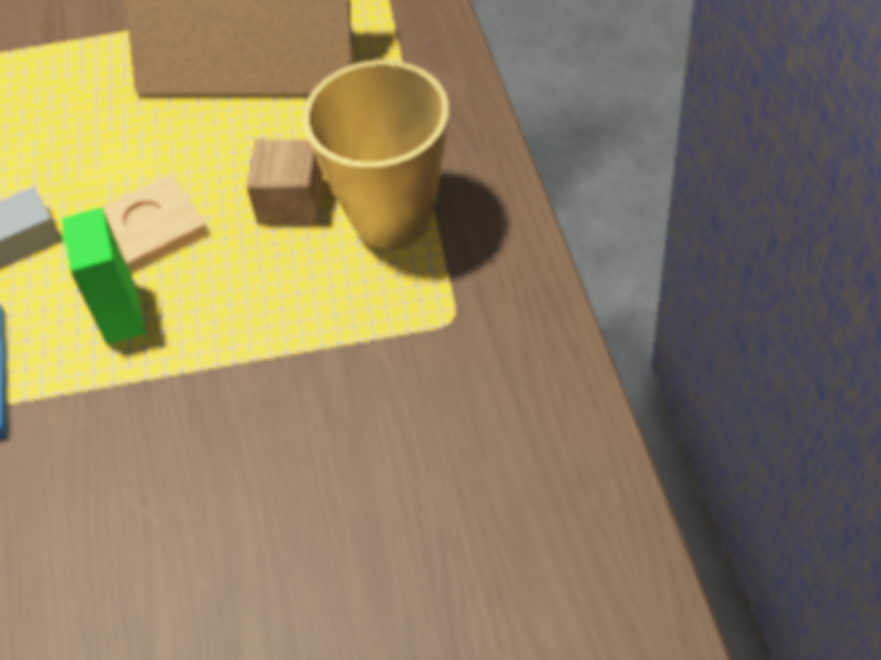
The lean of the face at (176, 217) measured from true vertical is 90 degrees.
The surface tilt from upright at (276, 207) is 0 degrees.
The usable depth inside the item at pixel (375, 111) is 8.7 cm.
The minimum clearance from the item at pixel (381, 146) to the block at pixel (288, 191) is 1.3 cm.
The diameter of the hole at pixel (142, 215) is 2.5 cm.
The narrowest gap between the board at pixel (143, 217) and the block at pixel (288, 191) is 2.9 cm.
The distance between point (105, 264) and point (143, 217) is 10.7 cm.
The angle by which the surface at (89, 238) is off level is 0 degrees.
